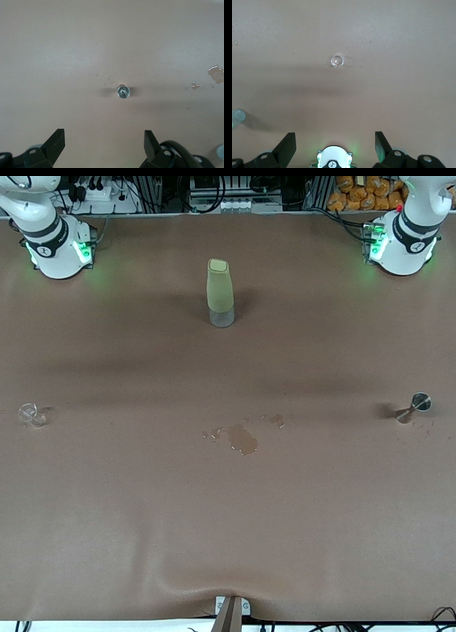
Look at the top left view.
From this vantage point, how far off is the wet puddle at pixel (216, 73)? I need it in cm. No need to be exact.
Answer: 62
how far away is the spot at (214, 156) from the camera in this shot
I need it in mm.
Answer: 659
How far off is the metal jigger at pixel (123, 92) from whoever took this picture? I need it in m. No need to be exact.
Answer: 0.59
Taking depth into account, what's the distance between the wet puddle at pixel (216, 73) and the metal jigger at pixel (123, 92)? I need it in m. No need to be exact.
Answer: 0.44
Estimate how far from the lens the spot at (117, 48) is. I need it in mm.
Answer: 610
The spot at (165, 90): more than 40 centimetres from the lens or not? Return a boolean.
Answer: true
